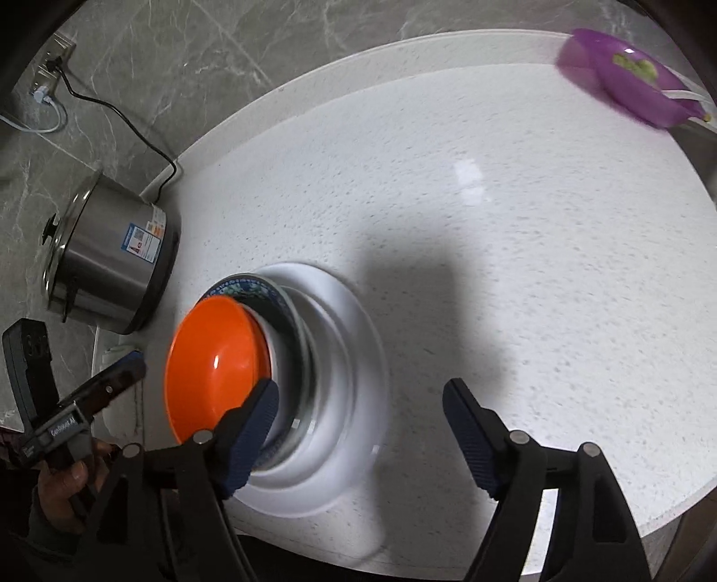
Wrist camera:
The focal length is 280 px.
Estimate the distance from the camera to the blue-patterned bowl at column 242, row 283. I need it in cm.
20 centimeters
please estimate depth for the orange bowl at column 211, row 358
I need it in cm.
19 centimeters
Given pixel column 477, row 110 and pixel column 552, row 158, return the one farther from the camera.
pixel column 477, row 110
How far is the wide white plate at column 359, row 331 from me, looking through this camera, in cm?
22 centimeters
